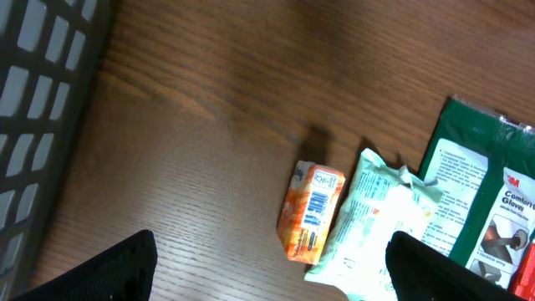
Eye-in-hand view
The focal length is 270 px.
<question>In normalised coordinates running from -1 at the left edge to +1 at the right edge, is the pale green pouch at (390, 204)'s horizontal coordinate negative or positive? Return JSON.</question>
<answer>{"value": "positive"}</answer>
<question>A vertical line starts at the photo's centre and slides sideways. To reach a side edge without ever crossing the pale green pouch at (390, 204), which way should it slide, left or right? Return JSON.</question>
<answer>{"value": "left"}</answer>
